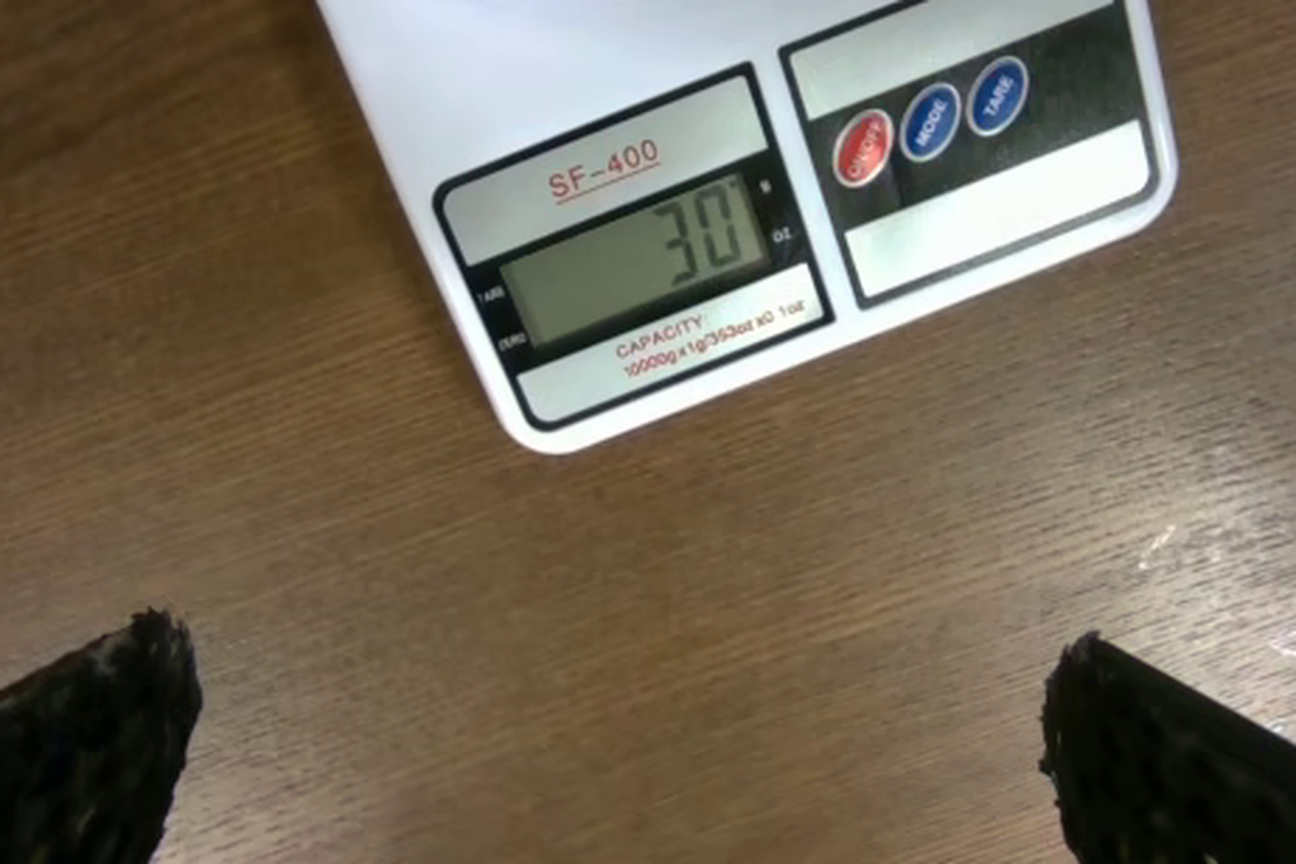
**Question:** Give me the width of the display, please. A rough figure will do. Use a full sentence.
**Answer:** The display is roughly 2 cm across.

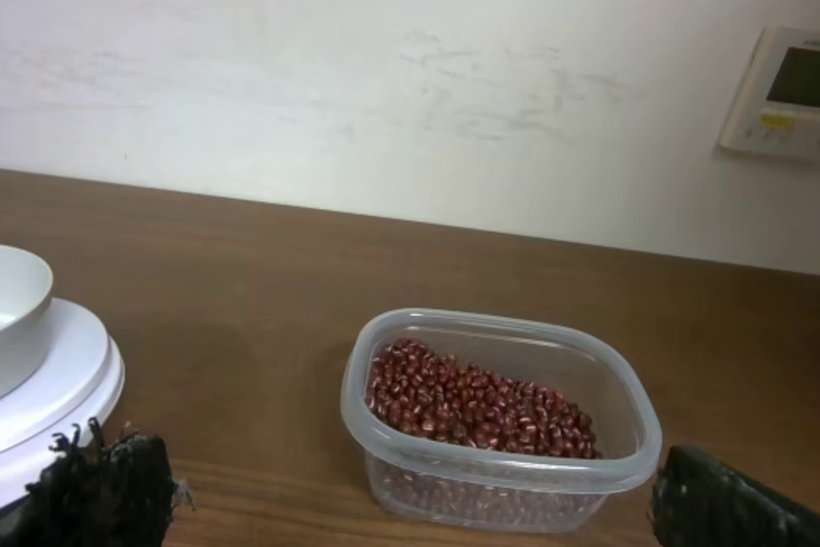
**Question:** Give me the width of the container at (444,483), please. A rough figure will do. Use a full sentence.
**Answer:** The container at (444,483) is roughly 15 cm across.

